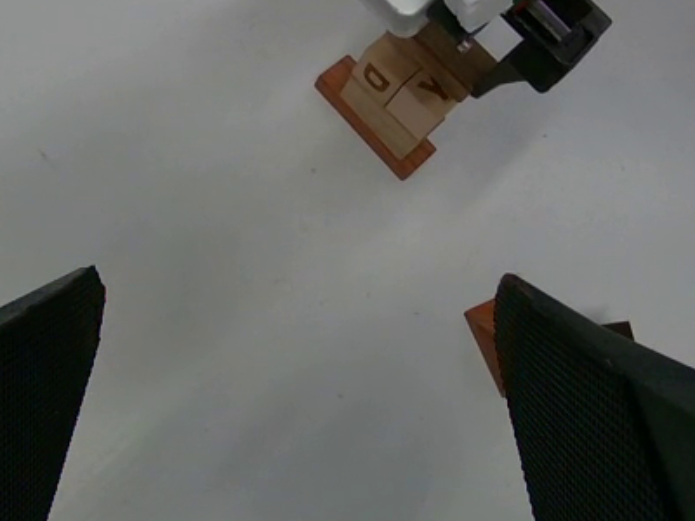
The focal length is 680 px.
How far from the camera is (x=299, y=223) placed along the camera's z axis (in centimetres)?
42.7

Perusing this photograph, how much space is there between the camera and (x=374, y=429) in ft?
1.348

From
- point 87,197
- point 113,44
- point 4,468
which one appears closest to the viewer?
point 4,468

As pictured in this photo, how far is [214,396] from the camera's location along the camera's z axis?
15.21 inches

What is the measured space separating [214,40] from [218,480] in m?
0.273

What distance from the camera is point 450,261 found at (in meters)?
0.455

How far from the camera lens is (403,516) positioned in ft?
1.328

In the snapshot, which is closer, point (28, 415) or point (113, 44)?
point (28, 415)

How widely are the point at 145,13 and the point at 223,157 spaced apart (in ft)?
0.366

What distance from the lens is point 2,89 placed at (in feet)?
1.274

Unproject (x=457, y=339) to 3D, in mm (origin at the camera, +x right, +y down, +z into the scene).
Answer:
(70, 50, 443)

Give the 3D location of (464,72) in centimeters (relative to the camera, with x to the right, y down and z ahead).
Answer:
(6.4, -10.3, 36.6)

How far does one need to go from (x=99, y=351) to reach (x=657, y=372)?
0.332m

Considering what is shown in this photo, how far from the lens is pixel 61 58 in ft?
1.325

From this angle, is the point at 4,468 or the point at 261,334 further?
the point at 261,334

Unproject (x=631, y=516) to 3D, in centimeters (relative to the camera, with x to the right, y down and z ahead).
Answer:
(3.4, 3.1, 8.6)

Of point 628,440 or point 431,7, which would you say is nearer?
point 628,440

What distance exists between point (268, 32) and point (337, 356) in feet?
0.731

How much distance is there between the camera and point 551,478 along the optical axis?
0.375ft

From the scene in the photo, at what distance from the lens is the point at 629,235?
507 mm

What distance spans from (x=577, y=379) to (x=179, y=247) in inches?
12.89

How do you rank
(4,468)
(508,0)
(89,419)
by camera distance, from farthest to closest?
(89,419) → (508,0) → (4,468)

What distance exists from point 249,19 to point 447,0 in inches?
10.76
